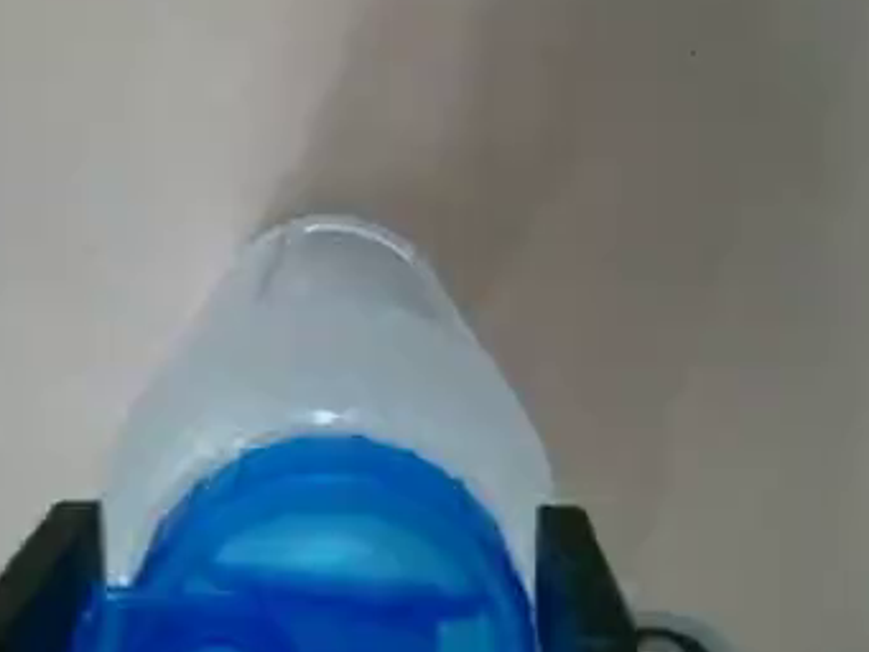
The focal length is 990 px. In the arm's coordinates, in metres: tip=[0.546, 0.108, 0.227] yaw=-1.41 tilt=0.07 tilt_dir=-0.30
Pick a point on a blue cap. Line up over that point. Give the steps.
Blue cap: at (317, 643)
Going straight down, the gripper lands at: (324, 538)
Gap right in the picture: about 0.001 m
Gap up in the picture: about -0.001 m
Picture right, in the arm's axes = (cos(yaw), sin(yaw)) = (cos(-1.41), sin(-1.41)) = (0.160, -0.987)
Picture up, in the arm's axes = (-sin(yaw), cos(yaw)) = (0.987, 0.160)
Move = gap right * picture right + gap up * picture up = 0.001 * (0.160, -0.987) + (-0.001) * (0.987, 0.160) = (-0.001, -0.001) m
Target = tip + move = (0.546, 0.108) + (-0.001, -0.001) = (0.545, 0.107) m
Distance to move = sqrt((-0.001)^2 + (-0.001)^2) = 0.001 m
Already lined up (within 0.02 m)? 0.001 < 0.02, so yes
